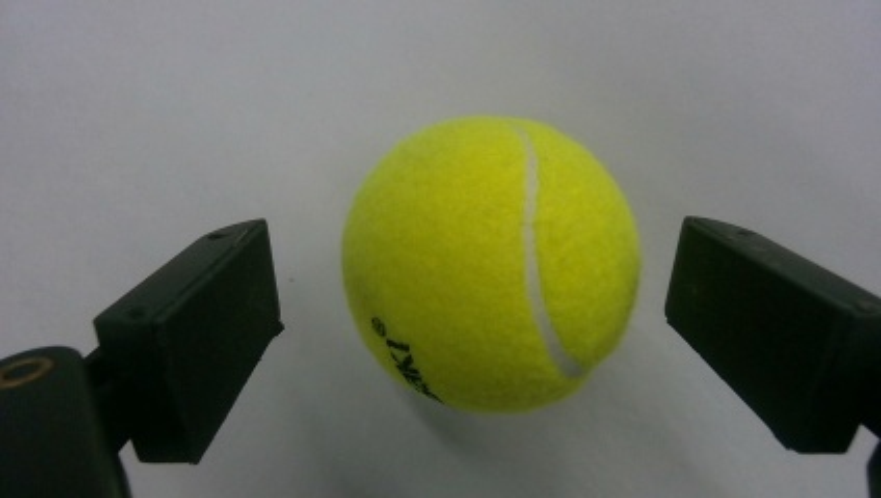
Query: Before I do anything, I need to know how wide the yellow tennis ball is. Report lengths in m. A rough figure will do. Tell me briefly.
Result: Approximately 0.06 metres.
